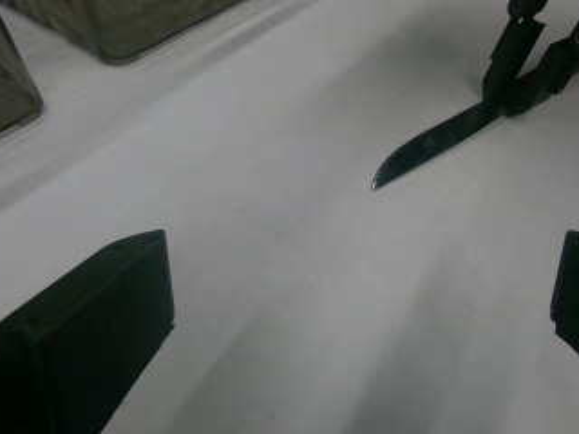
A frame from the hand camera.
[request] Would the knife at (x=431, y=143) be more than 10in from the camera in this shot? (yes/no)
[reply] No
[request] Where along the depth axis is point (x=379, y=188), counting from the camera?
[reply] Approximately 16.7cm.
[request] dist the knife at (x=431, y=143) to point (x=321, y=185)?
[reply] Approximately 6.3cm.
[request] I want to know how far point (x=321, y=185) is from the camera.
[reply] Close to 16.5cm.
